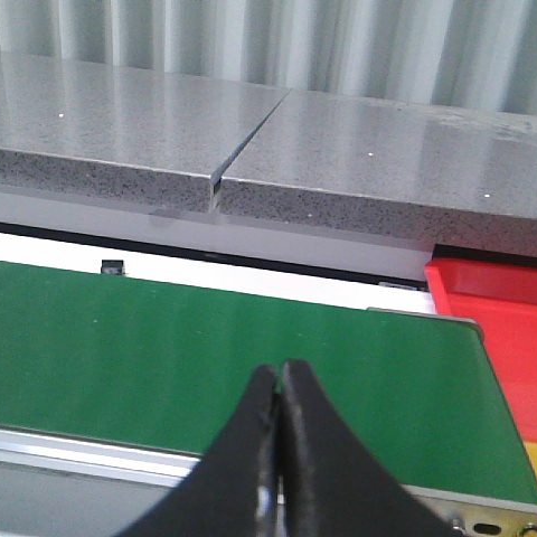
Query: How far do I shift left or right to line up with the green conveyor belt at pixel <128, 360>, in cm? Tell me briefly.
Result: About 8.7 cm to the left.
